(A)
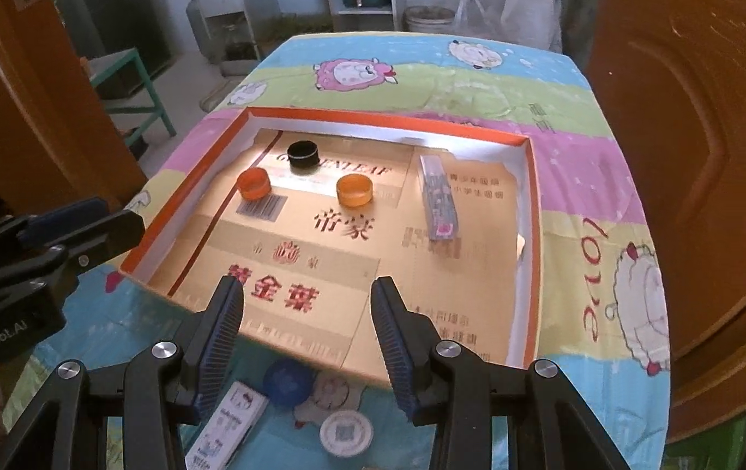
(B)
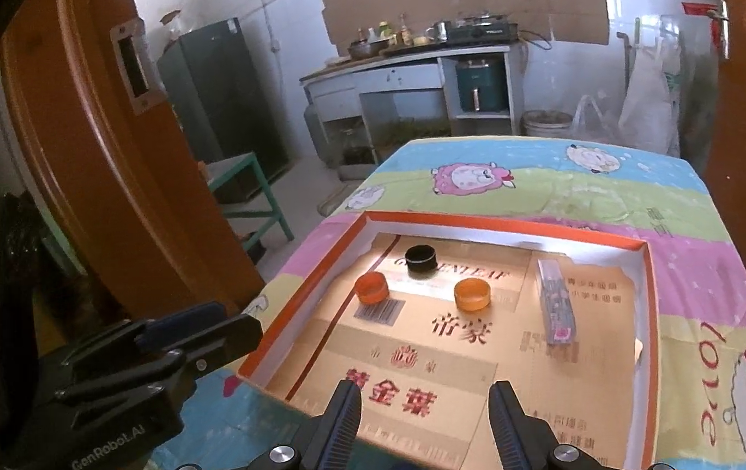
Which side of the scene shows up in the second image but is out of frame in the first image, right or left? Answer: Left
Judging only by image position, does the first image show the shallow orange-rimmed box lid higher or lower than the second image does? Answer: Higher
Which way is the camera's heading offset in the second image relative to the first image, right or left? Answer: Left
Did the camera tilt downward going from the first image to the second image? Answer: No
